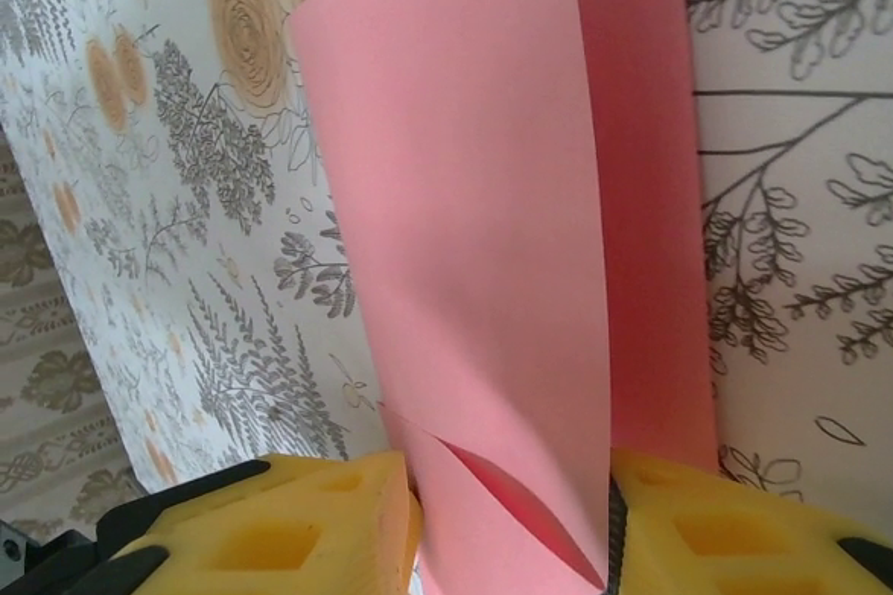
(1) How far are the gripper fingertips from the pink paper at (441, 52)? Reply in plain English.
Solution: Measured from the fingertips, the pink paper at (441, 52) is 6.8 centimetres away.
